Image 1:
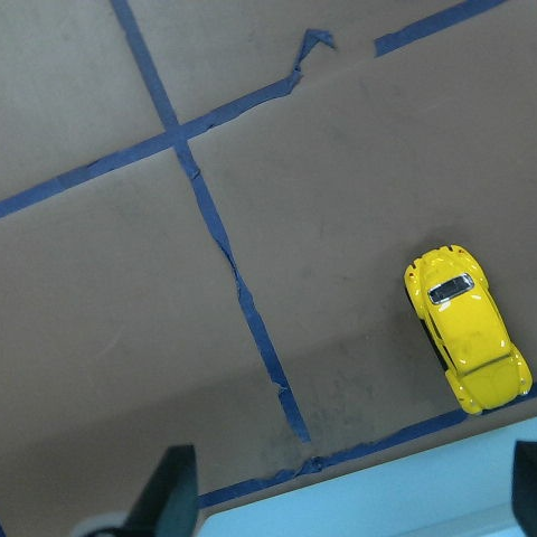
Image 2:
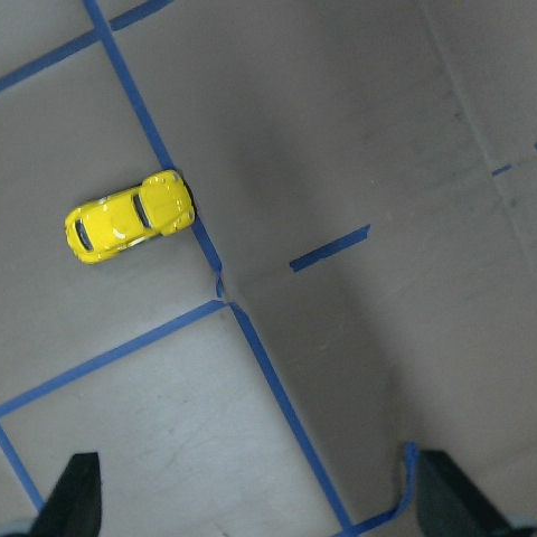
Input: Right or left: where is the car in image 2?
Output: left
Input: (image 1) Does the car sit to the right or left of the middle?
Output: right
